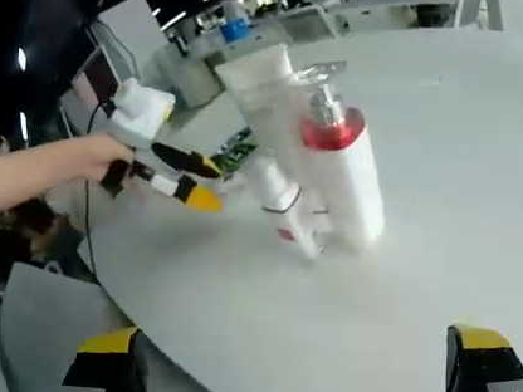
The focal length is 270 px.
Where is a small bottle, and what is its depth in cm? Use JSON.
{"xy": [286, 202], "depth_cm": 19.8}
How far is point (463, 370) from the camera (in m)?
0.063
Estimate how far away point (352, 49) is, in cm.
72.4
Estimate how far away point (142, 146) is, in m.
0.277
